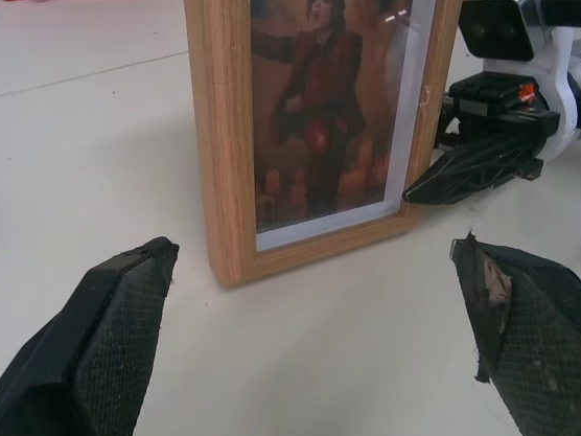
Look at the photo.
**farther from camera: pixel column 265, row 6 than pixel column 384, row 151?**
No.

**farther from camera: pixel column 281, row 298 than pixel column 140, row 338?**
Yes.

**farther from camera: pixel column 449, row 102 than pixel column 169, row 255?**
Yes.

